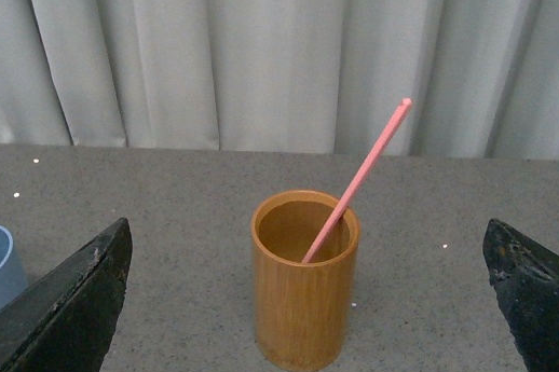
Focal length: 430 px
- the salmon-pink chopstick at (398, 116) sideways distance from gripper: 85 millimeters right
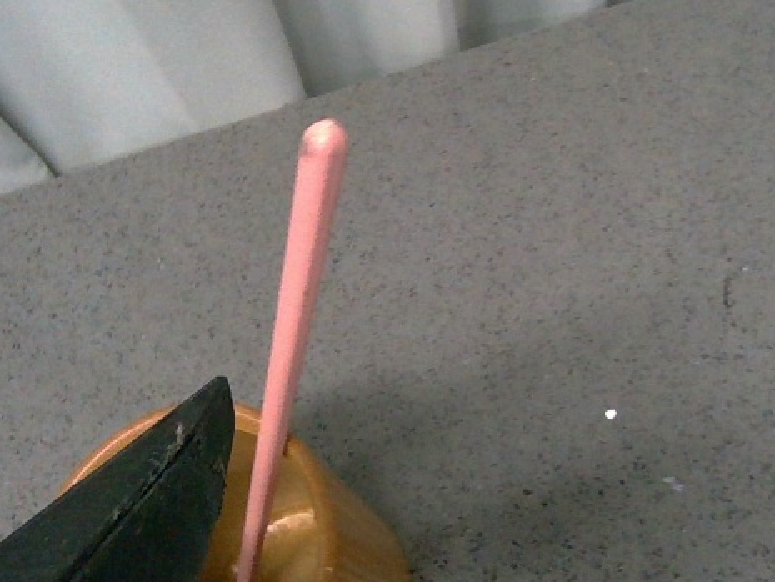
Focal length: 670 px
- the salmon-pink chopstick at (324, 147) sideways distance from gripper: 28 millimeters left
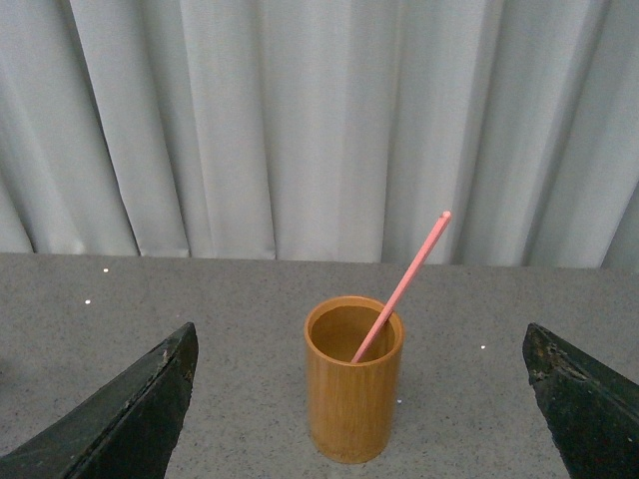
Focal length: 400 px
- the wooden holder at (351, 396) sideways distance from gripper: 16 millimeters right
